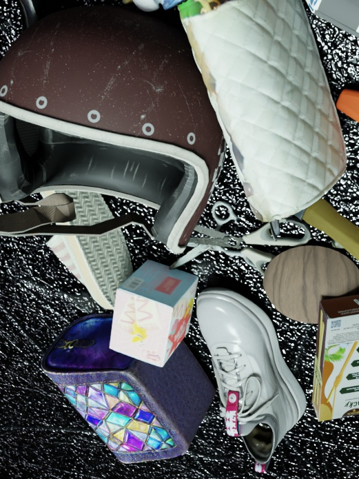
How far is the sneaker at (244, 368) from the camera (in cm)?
83.9
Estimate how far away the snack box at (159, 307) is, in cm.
82.6
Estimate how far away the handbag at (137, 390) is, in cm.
94.9
